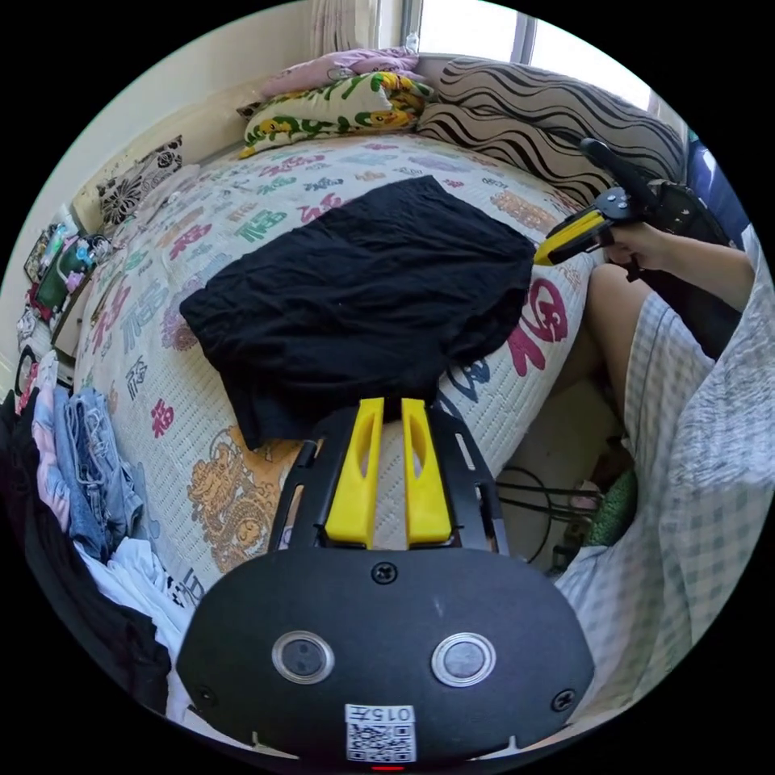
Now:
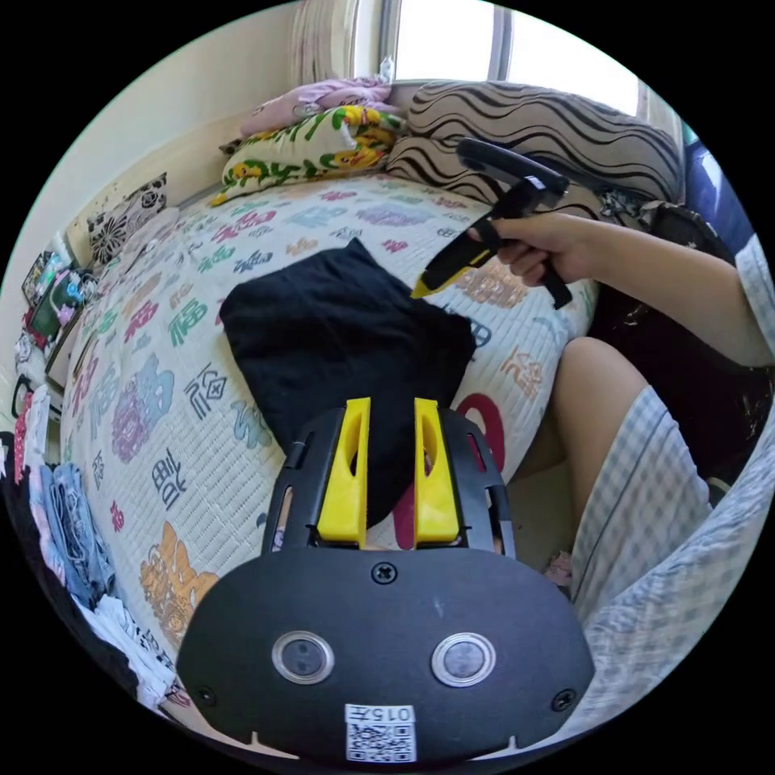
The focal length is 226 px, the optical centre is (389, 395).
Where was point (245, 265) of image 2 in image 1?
[317, 186]
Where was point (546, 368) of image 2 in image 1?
[582, 279]
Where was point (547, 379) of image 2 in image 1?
[584, 287]
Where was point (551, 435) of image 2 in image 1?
[589, 340]
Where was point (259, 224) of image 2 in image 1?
[312, 163]
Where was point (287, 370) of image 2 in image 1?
[405, 243]
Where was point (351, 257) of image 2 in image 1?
[428, 184]
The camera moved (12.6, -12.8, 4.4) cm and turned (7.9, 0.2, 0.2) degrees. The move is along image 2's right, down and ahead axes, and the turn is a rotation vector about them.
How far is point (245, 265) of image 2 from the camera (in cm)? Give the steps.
Match in image 1: (317, 186)
Lens distortion: too large to triangulate
Estimated depth ≈ 34.2 cm
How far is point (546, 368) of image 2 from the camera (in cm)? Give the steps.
Match in image 1: (582, 279)
Lens distortion: too large to triangulate
Estimated depth ≈ 26.2 cm
